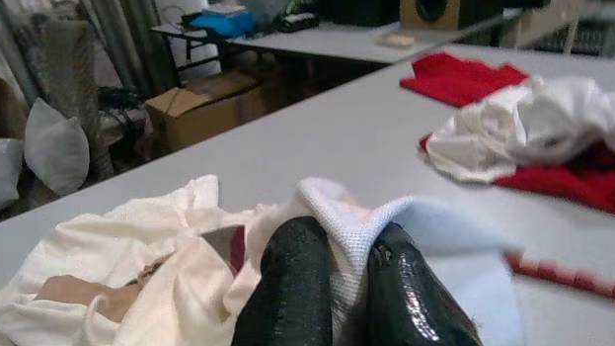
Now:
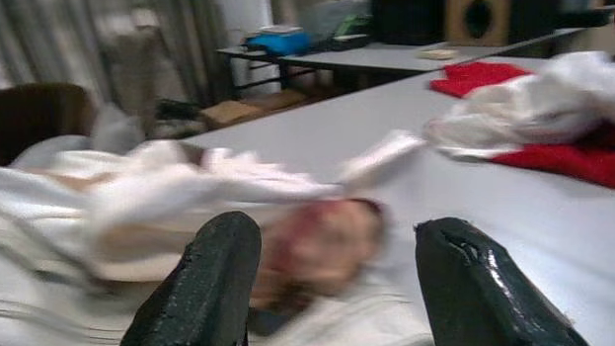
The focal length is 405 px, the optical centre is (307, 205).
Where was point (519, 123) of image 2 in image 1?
[517, 146]
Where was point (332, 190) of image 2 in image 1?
hidden
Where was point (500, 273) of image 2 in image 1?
on the gripper
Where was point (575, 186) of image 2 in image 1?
[578, 212]
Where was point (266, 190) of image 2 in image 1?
hidden
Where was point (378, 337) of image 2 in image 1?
out of view
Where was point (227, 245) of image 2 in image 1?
on the gripper
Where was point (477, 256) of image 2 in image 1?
on the gripper
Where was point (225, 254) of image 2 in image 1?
on the gripper
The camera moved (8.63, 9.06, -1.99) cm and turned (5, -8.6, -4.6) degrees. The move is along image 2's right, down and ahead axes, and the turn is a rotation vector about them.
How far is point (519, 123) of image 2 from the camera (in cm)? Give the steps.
Same point in image 1: (517, 146)
Lens distortion: small
Corrected for the turn = (517, 146) rotated by (-5, 8.6, 4.6) degrees = (602, 199)
Shift in x = 602 - 519 = 83 px
Pixels from centre = 602 - 307 = 295 px
Depth = (focal length * move right - pixels from centre * move ahead) / shift = (405 * 8.63 - 295 * (-1.99)) / 83 = (3495.15 - (-587.05)) / 83 = 4082.2 / 83 = 49.2 cm
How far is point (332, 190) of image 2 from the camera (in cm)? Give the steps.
Same point in image 1: hidden, so can't triangulate
Depth by eye: about 27.1 cm
